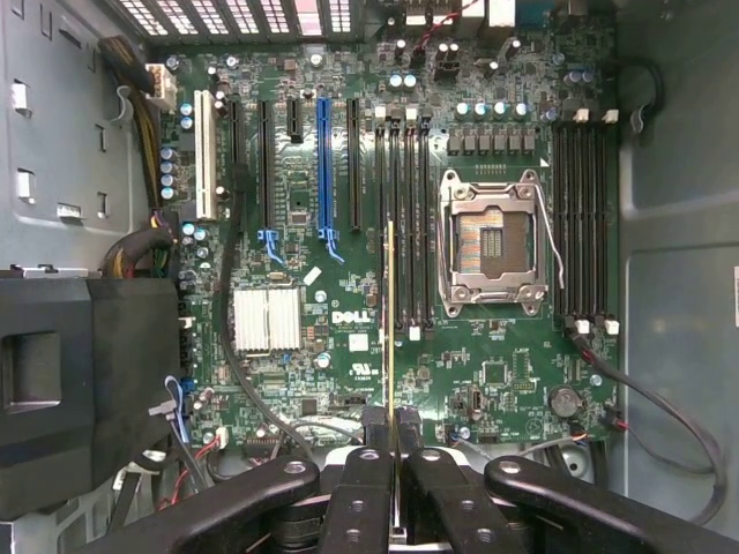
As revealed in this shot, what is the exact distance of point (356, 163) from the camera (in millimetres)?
318

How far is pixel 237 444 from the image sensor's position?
325 mm

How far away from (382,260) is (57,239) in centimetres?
19.2

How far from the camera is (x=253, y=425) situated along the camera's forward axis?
1.065 ft

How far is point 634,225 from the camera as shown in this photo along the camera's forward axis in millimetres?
310

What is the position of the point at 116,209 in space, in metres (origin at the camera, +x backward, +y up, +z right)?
(-0.276, 0.045, -0.154)

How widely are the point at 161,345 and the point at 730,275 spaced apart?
315 mm

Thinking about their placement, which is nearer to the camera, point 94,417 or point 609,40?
point 94,417

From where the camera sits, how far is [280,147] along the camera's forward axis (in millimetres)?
320

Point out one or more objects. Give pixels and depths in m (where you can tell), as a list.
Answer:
- ram (392, 323)
- empty processor socket (494, 241): 0.320 m
- motherboard (508, 382): 0.326 m

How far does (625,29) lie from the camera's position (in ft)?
1.017

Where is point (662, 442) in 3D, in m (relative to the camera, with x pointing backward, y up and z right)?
(-0.286, -0.102, 0.187)

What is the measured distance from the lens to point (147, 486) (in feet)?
0.925

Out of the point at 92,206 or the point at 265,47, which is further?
the point at 265,47

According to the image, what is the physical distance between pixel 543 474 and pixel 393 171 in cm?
25.0

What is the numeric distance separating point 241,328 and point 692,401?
0.925 ft

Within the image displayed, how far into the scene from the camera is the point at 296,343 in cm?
31.6
